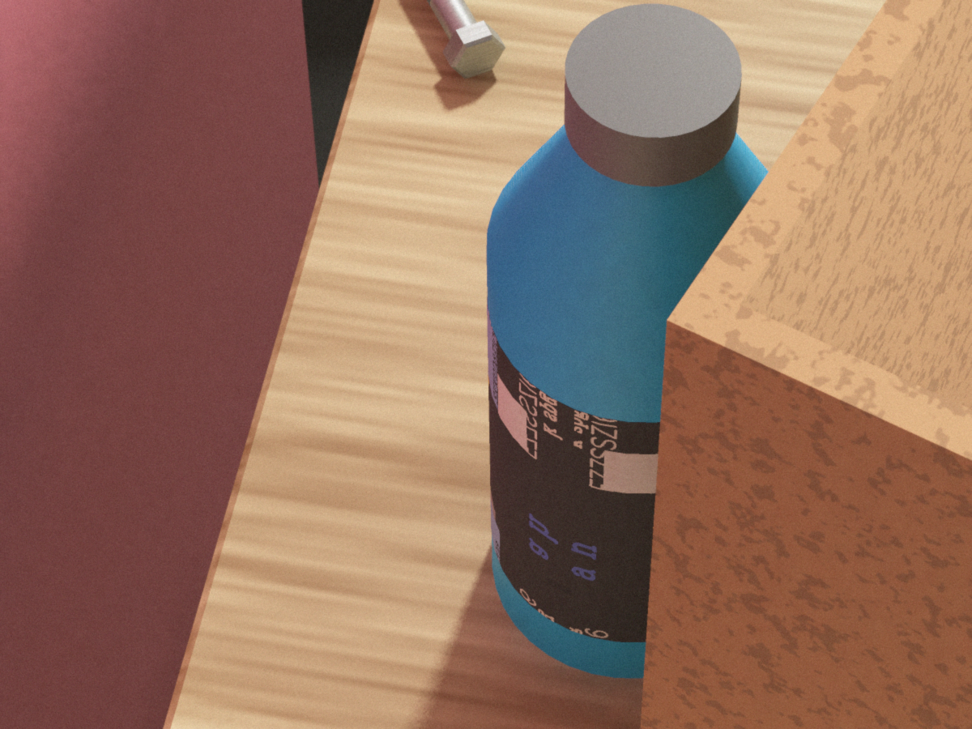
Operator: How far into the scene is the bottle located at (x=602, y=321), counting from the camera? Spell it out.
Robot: Fifty-two centimetres.
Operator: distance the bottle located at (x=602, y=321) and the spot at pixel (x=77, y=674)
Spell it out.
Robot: Thirty-one centimetres.
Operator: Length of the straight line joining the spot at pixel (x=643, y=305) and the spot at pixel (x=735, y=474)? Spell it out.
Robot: Eleven centimetres.
